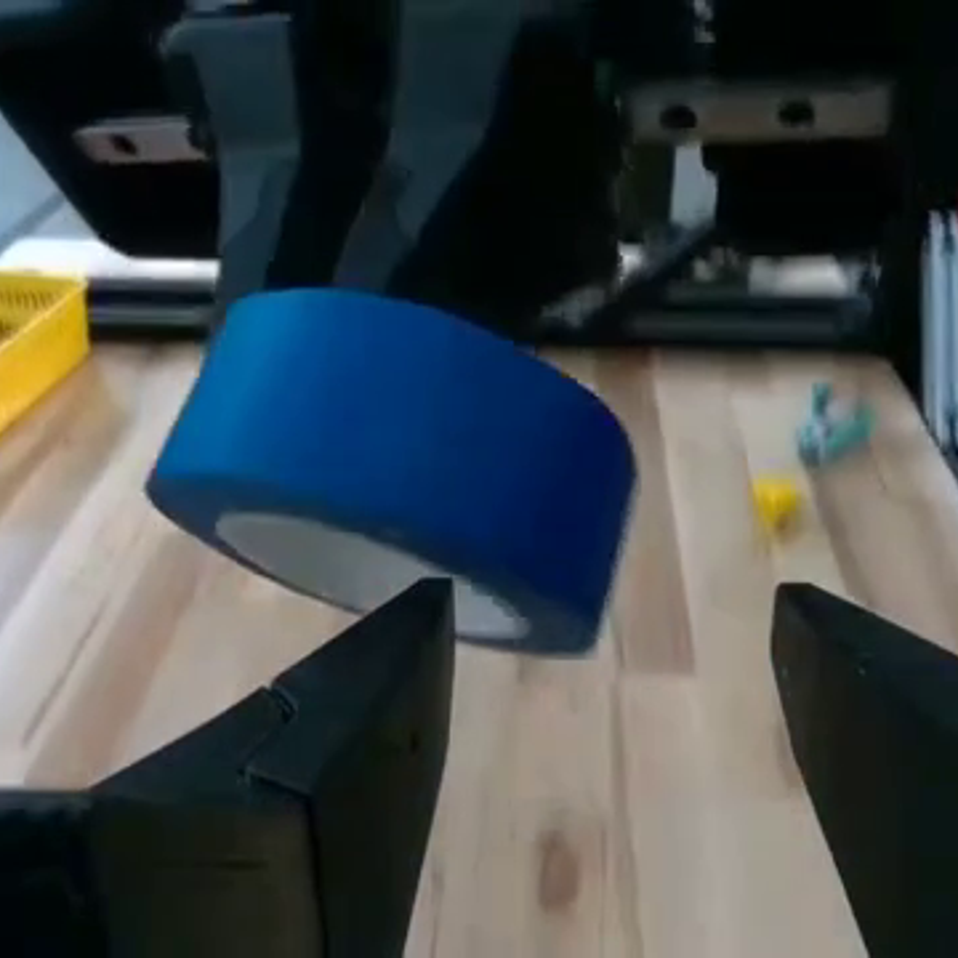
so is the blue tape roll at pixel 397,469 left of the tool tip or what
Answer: Yes.
